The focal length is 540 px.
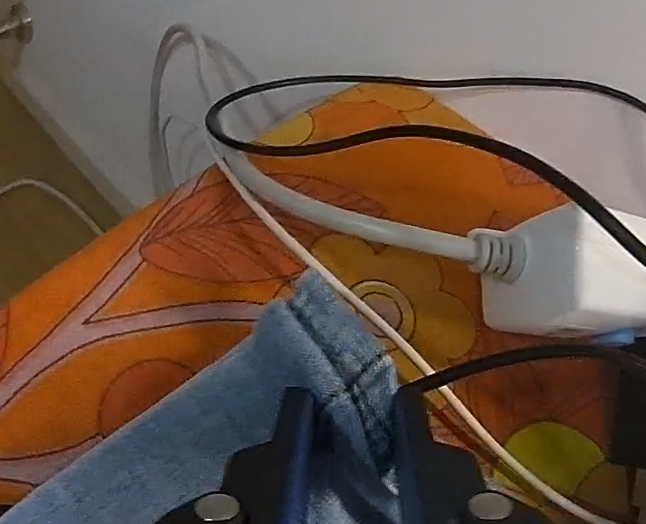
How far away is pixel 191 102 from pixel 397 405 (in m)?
0.311

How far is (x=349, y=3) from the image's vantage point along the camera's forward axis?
0.239 metres

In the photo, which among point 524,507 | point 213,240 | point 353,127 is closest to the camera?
point 524,507

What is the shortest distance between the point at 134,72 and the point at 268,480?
382 mm

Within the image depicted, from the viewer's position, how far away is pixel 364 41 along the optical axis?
0.247m

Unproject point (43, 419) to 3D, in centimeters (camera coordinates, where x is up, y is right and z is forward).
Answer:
(-4.1, -7.4, 12.5)

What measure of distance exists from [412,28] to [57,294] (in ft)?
0.597

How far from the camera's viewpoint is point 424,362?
152 millimetres

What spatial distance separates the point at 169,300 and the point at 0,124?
1.870ft

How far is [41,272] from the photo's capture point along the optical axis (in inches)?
19.20

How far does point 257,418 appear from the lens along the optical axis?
12.4 cm

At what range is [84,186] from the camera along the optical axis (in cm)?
54.9

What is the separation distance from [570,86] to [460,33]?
0.052m

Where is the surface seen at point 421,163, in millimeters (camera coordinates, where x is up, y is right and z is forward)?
(37, 37, 201)

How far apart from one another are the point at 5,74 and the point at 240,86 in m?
0.452

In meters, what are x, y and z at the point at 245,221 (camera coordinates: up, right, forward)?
(0.013, -0.025, 0.172)

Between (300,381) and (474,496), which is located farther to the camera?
(300,381)

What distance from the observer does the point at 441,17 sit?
0.698 ft

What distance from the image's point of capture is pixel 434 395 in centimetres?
14.8

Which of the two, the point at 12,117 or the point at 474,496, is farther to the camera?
the point at 12,117

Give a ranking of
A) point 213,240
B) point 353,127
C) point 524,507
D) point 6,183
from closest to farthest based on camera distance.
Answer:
point 524,507, point 213,240, point 353,127, point 6,183

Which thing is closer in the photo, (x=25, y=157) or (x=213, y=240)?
(x=213, y=240)

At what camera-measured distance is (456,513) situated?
0.251 feet
